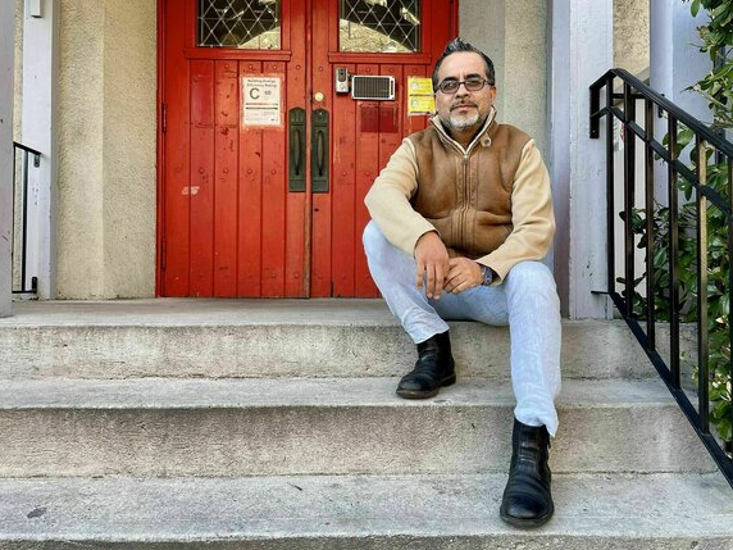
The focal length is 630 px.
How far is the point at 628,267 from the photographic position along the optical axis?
223cm

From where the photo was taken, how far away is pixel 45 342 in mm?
2143

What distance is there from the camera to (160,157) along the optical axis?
3804 millimetres

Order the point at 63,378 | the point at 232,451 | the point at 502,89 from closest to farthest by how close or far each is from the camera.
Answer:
the point at 232,451, the point at 63,378, the point at 502,89

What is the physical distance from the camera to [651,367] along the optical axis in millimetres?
2217

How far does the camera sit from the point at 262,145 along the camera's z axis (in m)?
3.83

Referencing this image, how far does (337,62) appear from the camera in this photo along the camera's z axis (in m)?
3.81

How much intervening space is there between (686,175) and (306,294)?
2.44 metres

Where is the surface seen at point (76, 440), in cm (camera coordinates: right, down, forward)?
(-83, 47, 179)

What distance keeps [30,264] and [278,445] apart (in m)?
2.34

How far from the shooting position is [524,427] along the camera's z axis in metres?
1.66

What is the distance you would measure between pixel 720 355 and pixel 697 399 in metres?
0.19

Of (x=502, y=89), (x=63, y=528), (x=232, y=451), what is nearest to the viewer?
(x=63, y=528)

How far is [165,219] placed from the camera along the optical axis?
3.82 m

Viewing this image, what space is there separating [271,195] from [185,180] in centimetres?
53

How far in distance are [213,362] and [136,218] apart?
1861 mm

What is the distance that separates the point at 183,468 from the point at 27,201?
2.30 meters

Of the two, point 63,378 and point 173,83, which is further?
point 173,83

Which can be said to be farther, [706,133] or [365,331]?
[365,331]

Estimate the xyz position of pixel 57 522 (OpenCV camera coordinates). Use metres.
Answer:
(-0.75, 0.60, 1.50)

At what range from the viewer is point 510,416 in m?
1.85

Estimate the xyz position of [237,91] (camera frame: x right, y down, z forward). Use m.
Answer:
(-0.79, -1.12, 3.81)

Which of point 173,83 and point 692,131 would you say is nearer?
point 692,131
